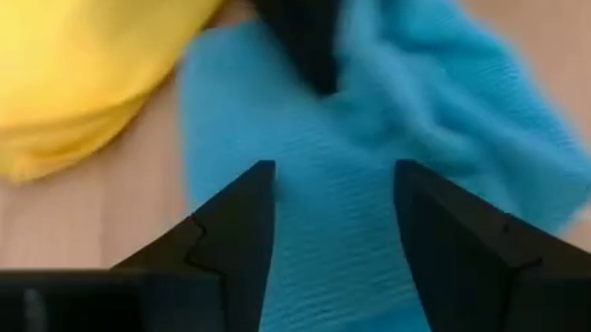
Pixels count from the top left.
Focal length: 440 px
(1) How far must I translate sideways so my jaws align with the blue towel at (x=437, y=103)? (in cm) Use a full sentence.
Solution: Centering the tool tip on the blue towel at (x=437, y=103) calls for a sideways translation of 2.8 cm right.
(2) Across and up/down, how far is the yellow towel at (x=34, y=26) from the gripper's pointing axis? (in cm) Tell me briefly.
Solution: Shift 12.3 cm left and 2.1 cm up.
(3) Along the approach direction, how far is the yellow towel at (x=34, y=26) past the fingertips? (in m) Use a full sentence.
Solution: Depth-wise, along the approach, the yellow towel at (x=34, y=26) lies in front of the fingers by 0.087 m.
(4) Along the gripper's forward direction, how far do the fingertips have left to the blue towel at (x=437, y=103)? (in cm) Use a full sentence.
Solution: The forward offset of the blue towel at (x=437, y=103) from the gripper's fingertips along the tool axis is 2.2 cm.
